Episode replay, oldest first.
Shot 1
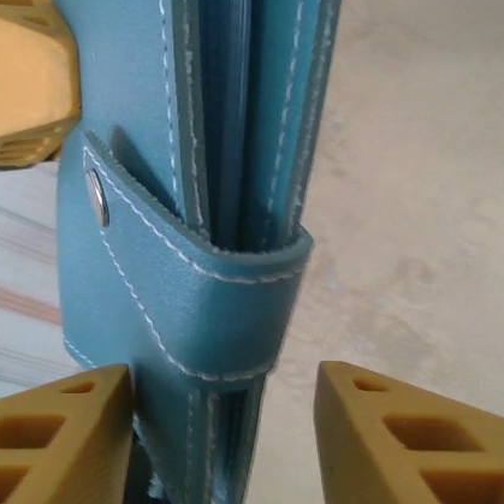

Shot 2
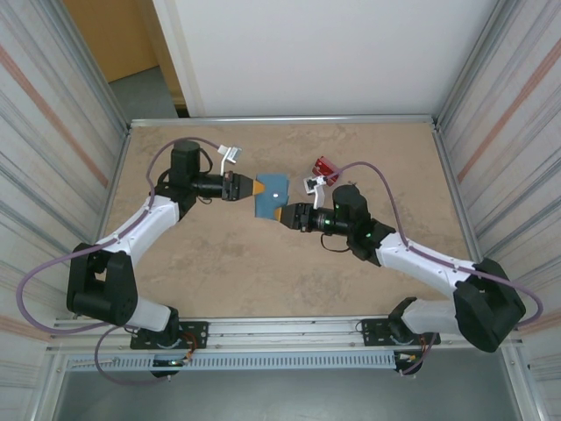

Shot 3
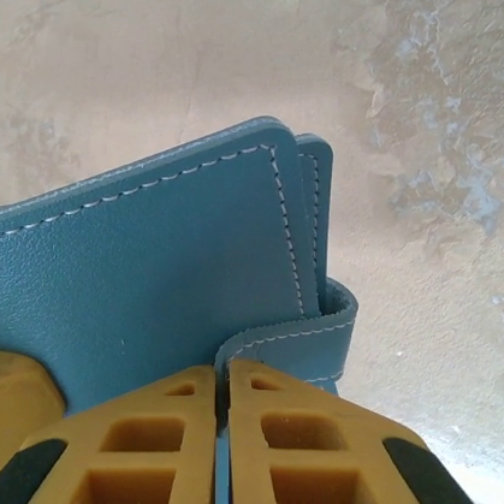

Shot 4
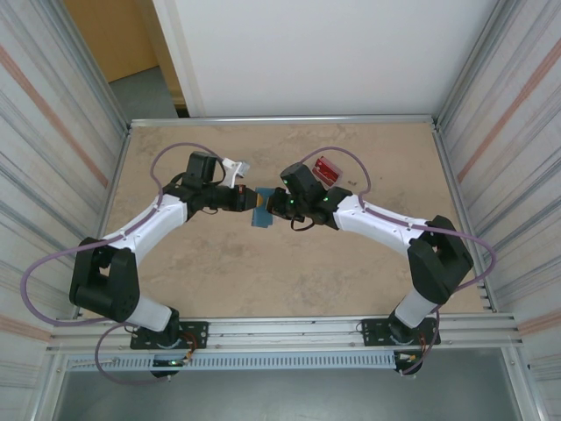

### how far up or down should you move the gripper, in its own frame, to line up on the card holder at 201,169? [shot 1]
up by 5.1 cm

